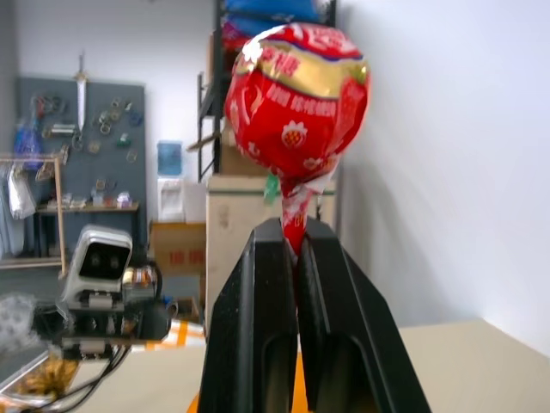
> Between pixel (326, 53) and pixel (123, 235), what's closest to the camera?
pixel (326, 53)
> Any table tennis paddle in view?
nope
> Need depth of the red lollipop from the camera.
about 7 centimeters
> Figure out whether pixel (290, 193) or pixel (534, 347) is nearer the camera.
pixel (290, 193)
